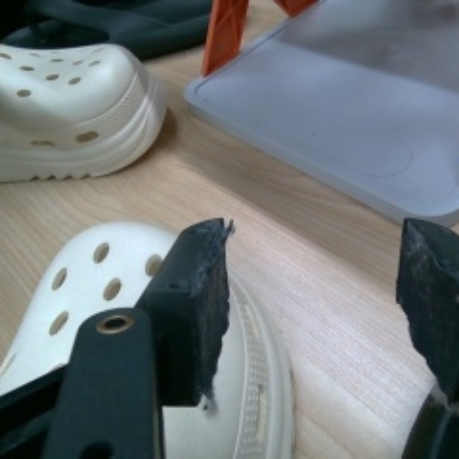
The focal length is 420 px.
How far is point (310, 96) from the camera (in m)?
0.306
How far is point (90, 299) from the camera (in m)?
0.153
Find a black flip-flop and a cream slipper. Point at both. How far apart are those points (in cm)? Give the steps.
Black flip-flop: at (157, 27), depth ≈ 39.4 cm
Cream slipper: at (18, 113), depth ≈ 27.8 cm
Offset across the image ≈ 12.9 cm
Depth offset = 39.4 − 27.8 = 11.6 cm
Straight-line distance = √(offset across the image² + depth offset²) = √(12.9² + 11.6²) = 17.3 cm
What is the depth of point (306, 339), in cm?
19.7
